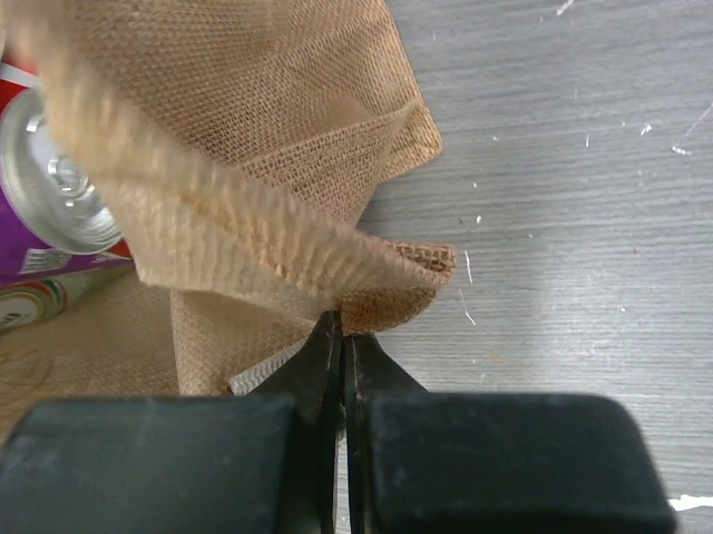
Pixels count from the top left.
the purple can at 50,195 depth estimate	154 mm
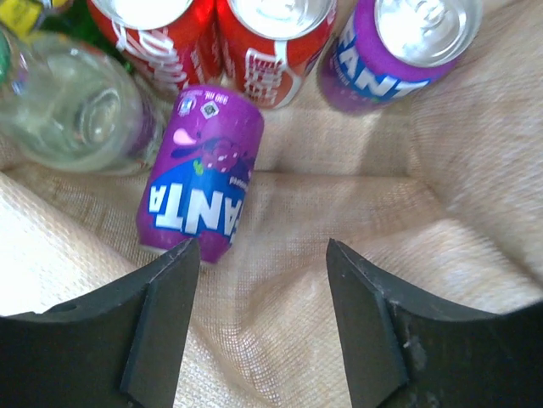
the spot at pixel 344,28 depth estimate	192 mm
